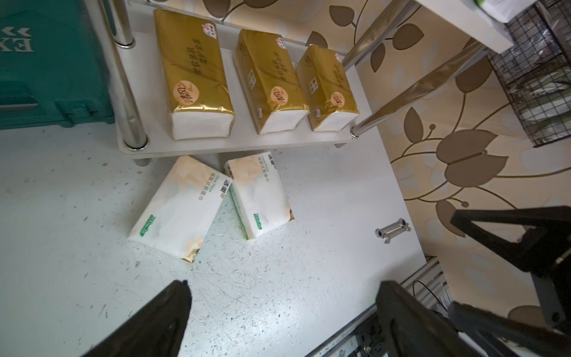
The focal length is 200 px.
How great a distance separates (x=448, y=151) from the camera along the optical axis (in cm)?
59.1

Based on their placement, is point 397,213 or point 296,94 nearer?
point 296,94

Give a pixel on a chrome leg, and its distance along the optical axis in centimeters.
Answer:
(127,92), 18.2 centimeters

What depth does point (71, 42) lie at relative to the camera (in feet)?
0.911

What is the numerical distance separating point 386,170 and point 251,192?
49.0cm

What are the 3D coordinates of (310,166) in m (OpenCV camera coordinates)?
(0.064, -0.026, 0.496)

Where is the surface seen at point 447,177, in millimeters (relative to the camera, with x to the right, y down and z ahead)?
(490, -2, 601)

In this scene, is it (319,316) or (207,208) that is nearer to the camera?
(207,208)

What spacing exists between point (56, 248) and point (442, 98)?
88.4 centimetres

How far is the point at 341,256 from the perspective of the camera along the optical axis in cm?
46.3

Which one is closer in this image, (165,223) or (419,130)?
(165,223)

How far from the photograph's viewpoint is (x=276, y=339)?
1.141 feet

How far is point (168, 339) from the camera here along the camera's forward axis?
8.0 cm

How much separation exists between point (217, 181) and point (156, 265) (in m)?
0.147

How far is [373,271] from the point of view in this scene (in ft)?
1.628

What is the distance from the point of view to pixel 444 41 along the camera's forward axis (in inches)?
22.29

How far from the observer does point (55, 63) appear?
0.862 feet

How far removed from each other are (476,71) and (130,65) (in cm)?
77.3
